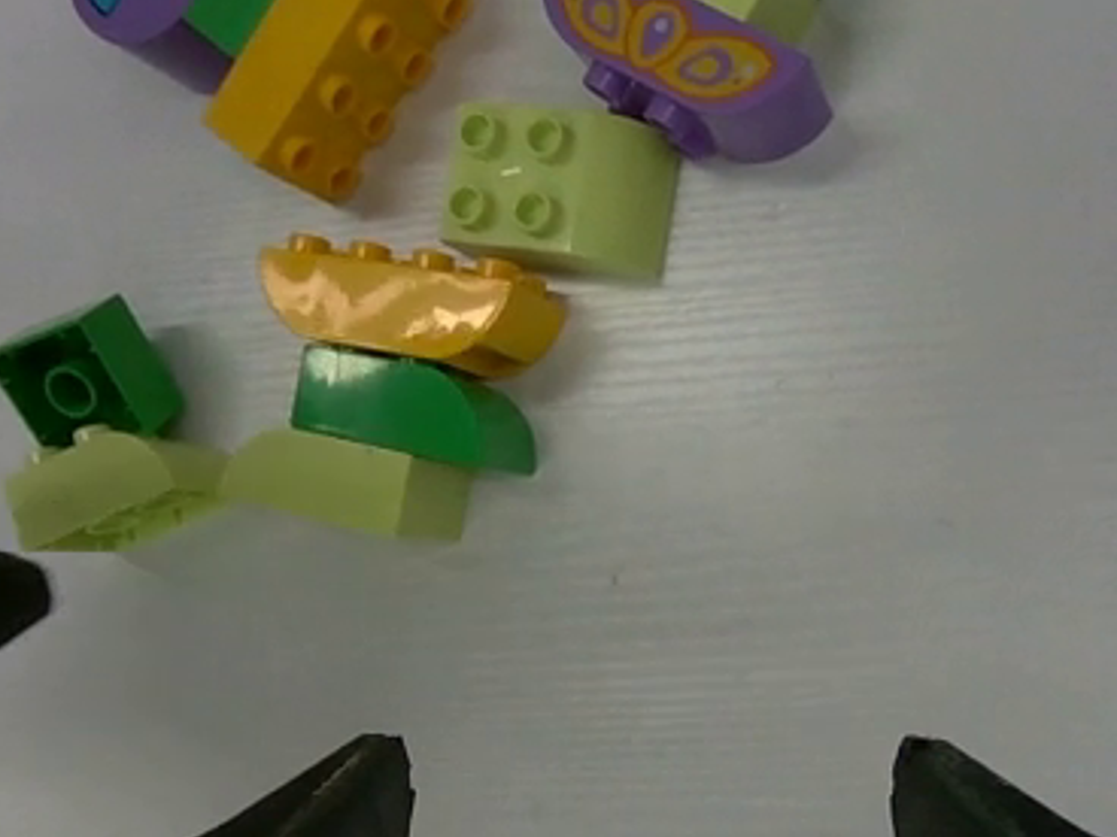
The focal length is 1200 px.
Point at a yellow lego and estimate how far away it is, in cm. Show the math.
Location: (323, 77)
Edges: (275, 1), (410, 88)
Span in the image = sqrt((410 - 275)^2 + (88 - 1)^2) = 161 px
True span ≈ 3.5 cm
Distance from the camera = focal length * true span / span in the image = 1200 * 3.5 / 161 = 26.1 cm
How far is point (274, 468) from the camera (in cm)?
26.7
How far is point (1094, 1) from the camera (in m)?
0.24
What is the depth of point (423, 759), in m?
0.29
